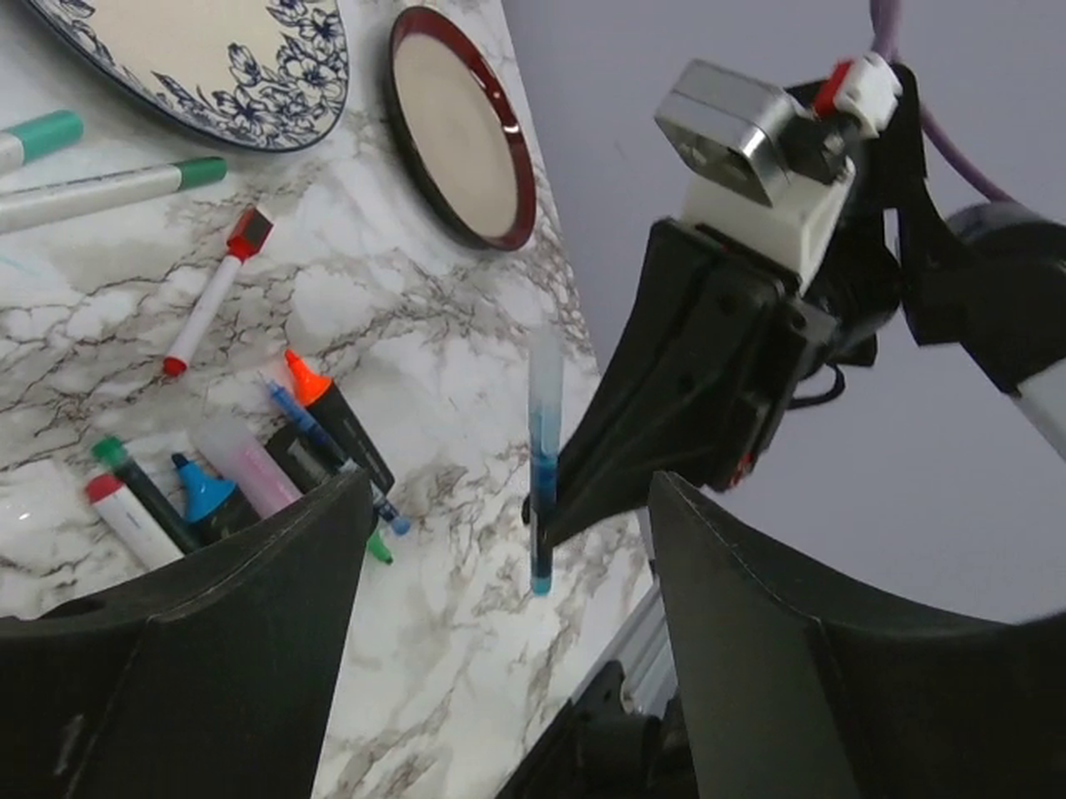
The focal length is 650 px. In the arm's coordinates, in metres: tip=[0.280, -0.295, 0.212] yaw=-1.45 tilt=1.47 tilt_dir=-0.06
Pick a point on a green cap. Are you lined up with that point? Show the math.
Green cap: at (202, 170)
Going straight down, the gripper lands at: (63, 587)
Error right in the picture ≈ -0.007 m (measured in the arm's xy plane; from this camera angle, the point appears right of the landing spot)
Error up in the picture ≈ 0.197 m
Picture right, in the arm's axes = (cos(yaw), sin(yaw)) = (cos(-1.45), sin(-1.45)) = (0.121, -0.993)
Picture up, in the arm's axes = (-sin(yaw), cos(yaw)) = (0.993, 0.121)
Move = error right × picture right + error up × picture up = -0.007 × (0.121, -0.993) + 0.197 × (0.993, 0.121) = (0.195, 0.031) m
Goal = tip + move = (0.280, -0.295) + (0.195, 0.031) = (0.475, -0.264) m
Length of the move = √(0.195² + 0.031²) = 0.197 m
Lined up (within 0.02 m)? 0.197 ≥ 0.02, so no
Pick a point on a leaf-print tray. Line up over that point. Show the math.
Leaf-print tray: at (250, 74)
Going straight down, the gripper lands at: (63, 587)
Error right in the picture ≈ -0.001 m
Error up in the picture ≈ 0.278 m
Picture right, in the arm's axes = (cos(yaw), sin(yaw)) = (cos(-1.45), sin(-1.45)) = (0.121, -0.993)
Picture up, in the arm's axes = (-sin(yaw), cos(yaw)) = (0.993, 0.121)
Move = error right × picture right + error up × picture up = -0.001 × (0.121, -0.993) + 0.278 × (0.993, 0.121) = (0.276, 0.035) m
Goal = tip + move = (0.280, -0.295) + (0.276, 0.035) = (0.556, -0.260) m
Length of the move = √(0.276² + 0.035²) = 0.278 m
Lined up before moving (within 0.02 m)? 0.278 ≥ 0.02, so no
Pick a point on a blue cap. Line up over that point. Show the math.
Blue cap: at (205, 491)
Going straight down, the gripper lands at: (63, 587)
Error right in the picture ≈ 0.037 m
Error up in the picture ≈ 0.046 m
Picture right, in the arm's axes = (cos(yaw), sin(yaw)) = (cos(-1.45), sin(-1.45)) = (0.121, -0.993)
Picture up, in the arm's axes = (-sin(yaw), cos(yaw)) = (0.993, 0.121)
Move = error right × picture right + error up × picture up = 0.037 × (0.121, -0.993) + 0.046 × (0.993, 0.121) = (0.050, -0.031) m
Goal = tip + move = (0.280, -0.295) + (0.050, -0.031) = (0.330, -0.326) m
Length of the move = √(0.050² + (-0.031)²) = 0.059 m
Lined up before moving (within 0.02 m)? 0.059 ≥ 0.02, so no
